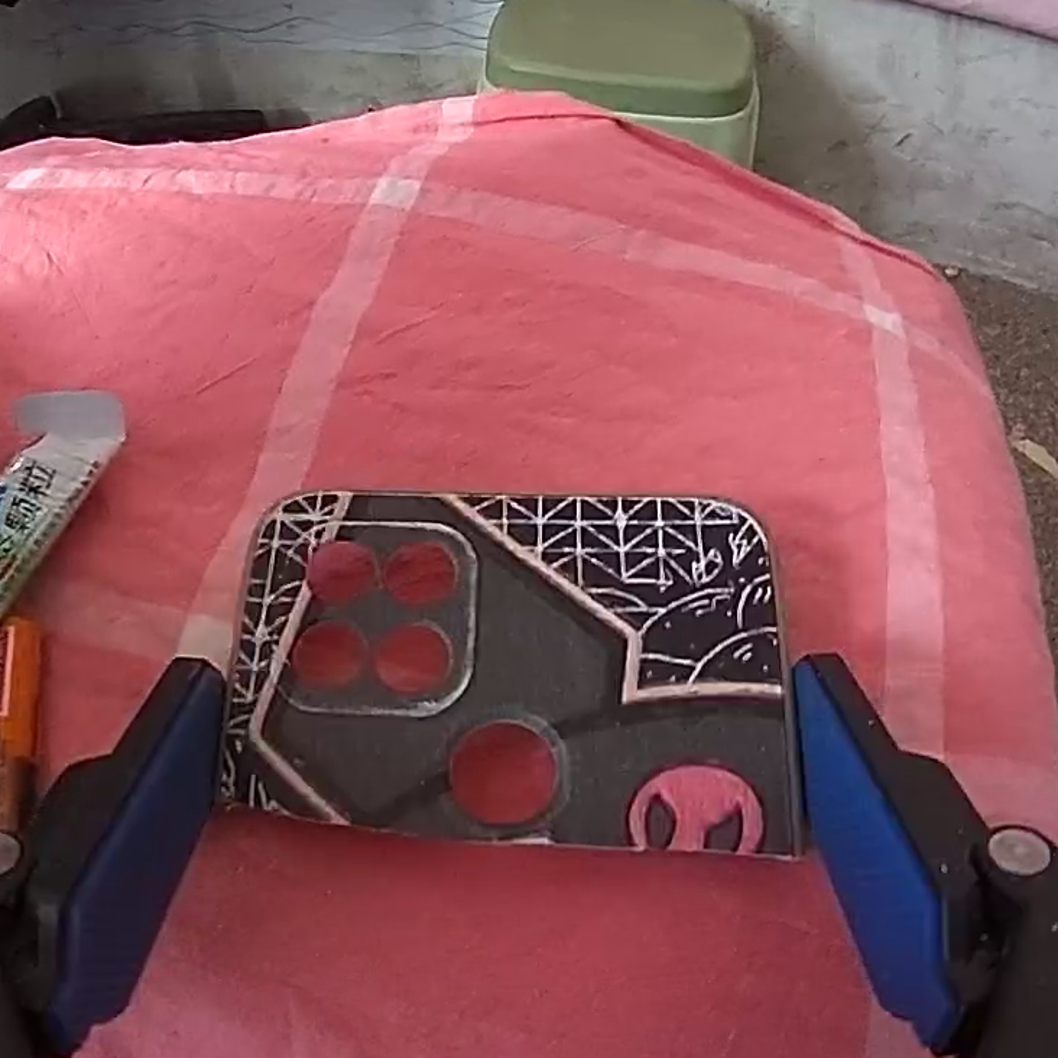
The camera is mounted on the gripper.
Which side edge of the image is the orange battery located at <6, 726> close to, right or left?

left

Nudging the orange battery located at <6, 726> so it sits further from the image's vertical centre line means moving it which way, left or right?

left

